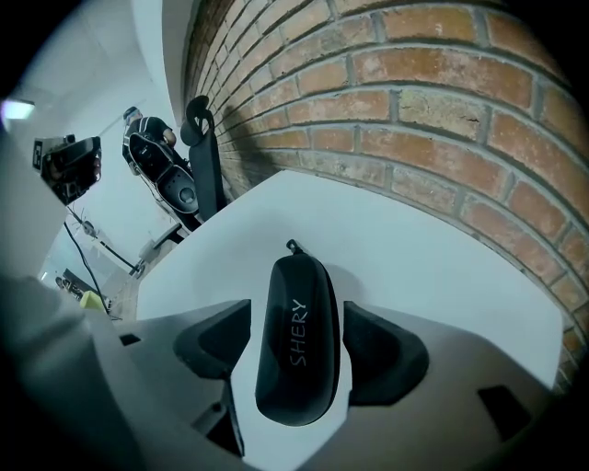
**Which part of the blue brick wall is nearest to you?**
The bricks are reddish-brown, not blue.

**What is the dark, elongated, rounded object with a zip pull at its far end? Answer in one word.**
Case

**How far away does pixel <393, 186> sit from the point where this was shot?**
0.212 metres

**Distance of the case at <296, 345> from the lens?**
0.078 metres

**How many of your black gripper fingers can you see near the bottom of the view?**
Two

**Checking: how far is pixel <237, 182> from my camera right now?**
1.090 metres

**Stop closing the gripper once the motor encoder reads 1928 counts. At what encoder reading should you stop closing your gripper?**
1928 counts

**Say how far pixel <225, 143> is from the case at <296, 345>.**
1.016 metres

